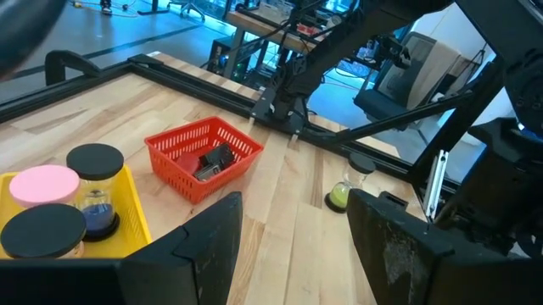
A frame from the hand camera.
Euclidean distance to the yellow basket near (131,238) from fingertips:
26 centimeters
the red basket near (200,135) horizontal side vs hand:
left
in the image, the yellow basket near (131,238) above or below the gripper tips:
below
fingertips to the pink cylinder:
22 centimeters
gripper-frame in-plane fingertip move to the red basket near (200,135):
left by 14 centimeters, down by 8 centimeters
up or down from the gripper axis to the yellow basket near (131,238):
down
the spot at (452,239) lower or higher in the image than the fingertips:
lower
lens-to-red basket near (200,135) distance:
48 centimeters
